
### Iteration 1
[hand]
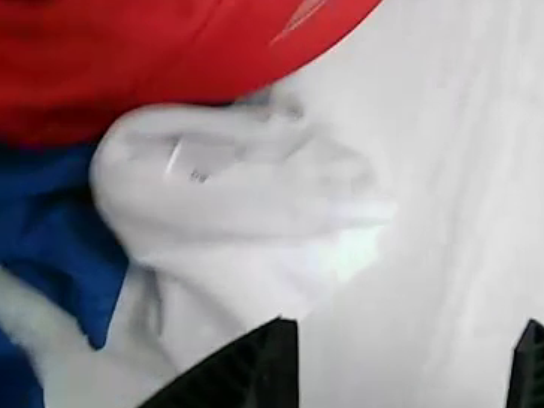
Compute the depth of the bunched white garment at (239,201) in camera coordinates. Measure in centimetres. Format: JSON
{"answer_cm": 18.6}
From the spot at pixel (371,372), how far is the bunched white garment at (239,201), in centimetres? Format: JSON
{"answer_cm": 9.1}

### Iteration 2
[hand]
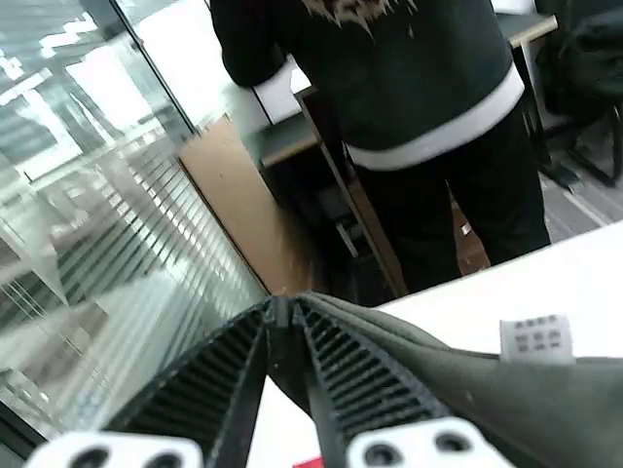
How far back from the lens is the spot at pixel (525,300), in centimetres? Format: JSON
{"answer_cm": 51.7}
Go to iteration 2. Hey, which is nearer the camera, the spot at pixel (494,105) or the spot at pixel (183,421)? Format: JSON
{"answer": "spot at pixel (183,421)"}
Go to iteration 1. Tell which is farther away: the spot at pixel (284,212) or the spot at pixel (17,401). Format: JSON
{"answer": "spot at pixel (17,401)"}
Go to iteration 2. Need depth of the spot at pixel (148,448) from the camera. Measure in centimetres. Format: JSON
{"answer_cm": 6.9}
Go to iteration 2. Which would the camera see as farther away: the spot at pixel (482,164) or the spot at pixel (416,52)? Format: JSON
{"answer": "spot at pixel (482,164)"}
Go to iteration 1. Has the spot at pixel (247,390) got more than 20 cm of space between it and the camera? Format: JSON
{"answer": false}
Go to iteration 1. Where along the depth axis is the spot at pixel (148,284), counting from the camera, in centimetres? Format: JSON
{"answer_cm": 23.7}
